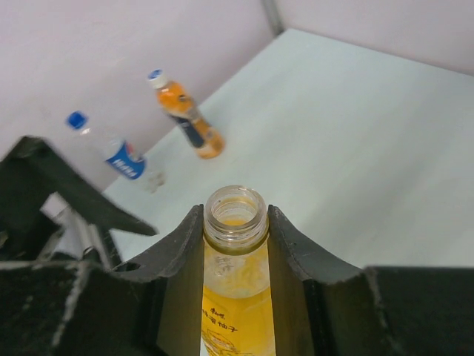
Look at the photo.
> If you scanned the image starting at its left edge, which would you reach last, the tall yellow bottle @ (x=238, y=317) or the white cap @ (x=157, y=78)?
the tall yellow bottle
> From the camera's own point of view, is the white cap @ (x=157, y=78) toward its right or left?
left
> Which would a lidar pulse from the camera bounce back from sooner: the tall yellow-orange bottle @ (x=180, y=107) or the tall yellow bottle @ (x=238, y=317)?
the tall yellow bottle
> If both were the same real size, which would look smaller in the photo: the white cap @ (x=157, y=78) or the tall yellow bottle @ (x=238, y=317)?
the white cap
